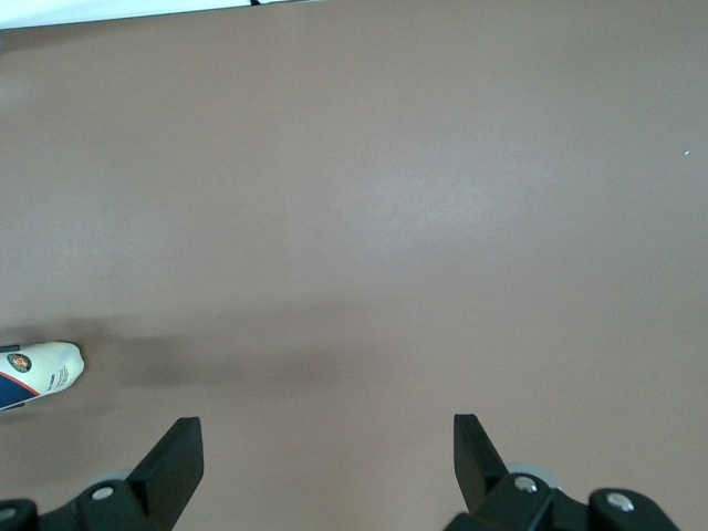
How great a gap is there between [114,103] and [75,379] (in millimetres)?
424

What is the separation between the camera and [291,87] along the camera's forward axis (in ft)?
2.039

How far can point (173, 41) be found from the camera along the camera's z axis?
2.043ft

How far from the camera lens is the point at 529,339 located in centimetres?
63.1

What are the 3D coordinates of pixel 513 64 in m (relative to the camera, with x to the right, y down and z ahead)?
(0.226, -0.291, 0.611)

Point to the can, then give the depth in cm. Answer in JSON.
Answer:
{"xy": [39, 372], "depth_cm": 54.3}

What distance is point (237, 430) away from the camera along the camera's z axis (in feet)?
2.131

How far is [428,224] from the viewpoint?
62.6 cm

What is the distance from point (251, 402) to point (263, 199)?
1.001 feet

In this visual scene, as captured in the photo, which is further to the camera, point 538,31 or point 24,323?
point 24,323

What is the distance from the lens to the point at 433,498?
2.122 ft

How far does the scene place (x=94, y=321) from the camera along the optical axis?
64.7 centimetres

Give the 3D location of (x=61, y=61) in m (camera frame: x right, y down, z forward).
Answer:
(-0.438, -0.305, 0.629)

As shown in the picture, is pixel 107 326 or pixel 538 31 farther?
pixel 107 326

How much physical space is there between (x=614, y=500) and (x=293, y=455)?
0.621m

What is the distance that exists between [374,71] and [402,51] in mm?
49

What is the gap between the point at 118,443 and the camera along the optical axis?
656 millimetres
